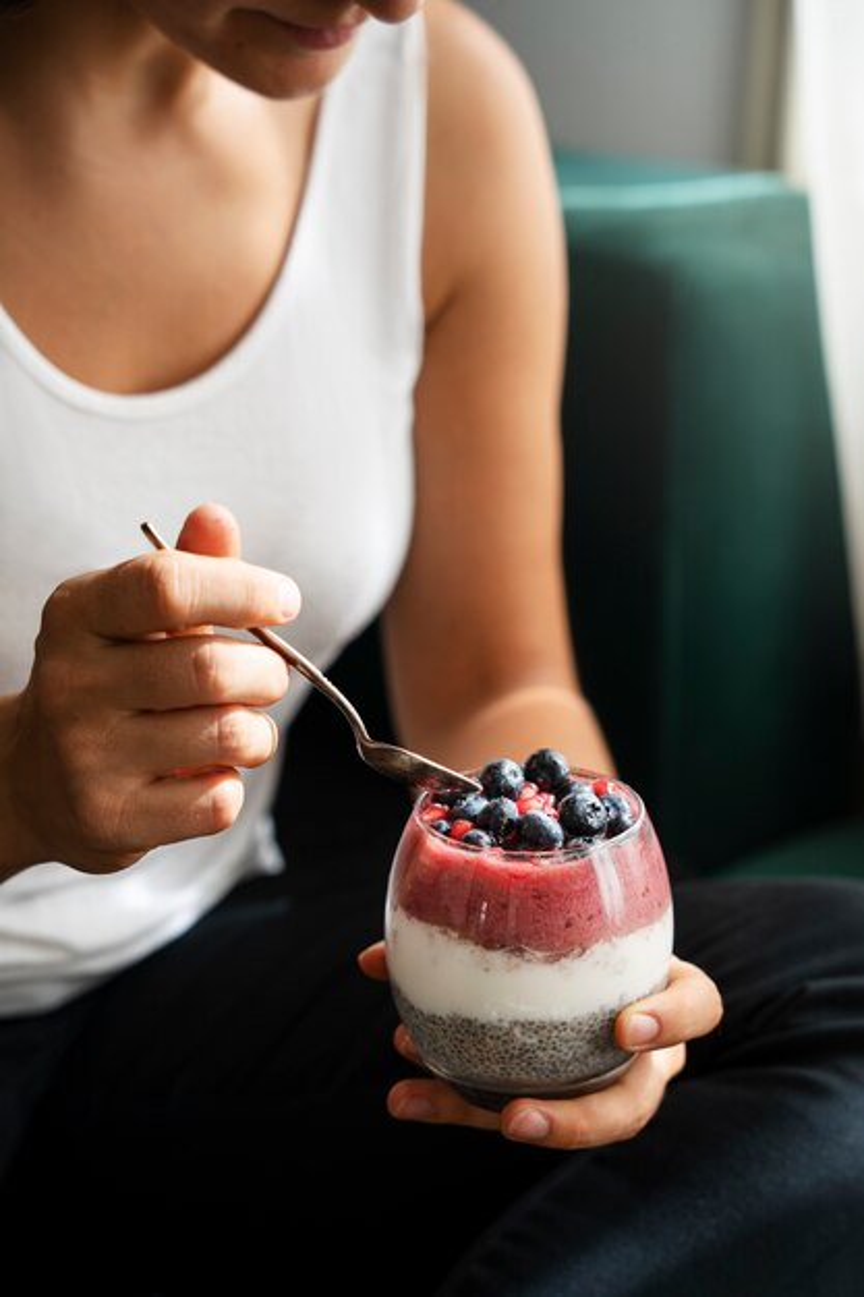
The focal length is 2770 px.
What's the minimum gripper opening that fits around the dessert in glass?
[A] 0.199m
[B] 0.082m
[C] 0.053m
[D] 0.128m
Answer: B
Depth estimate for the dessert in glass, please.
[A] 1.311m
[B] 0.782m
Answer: B
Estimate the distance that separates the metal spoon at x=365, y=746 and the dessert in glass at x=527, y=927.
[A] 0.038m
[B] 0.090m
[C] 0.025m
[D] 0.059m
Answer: B
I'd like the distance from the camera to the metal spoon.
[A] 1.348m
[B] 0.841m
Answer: B
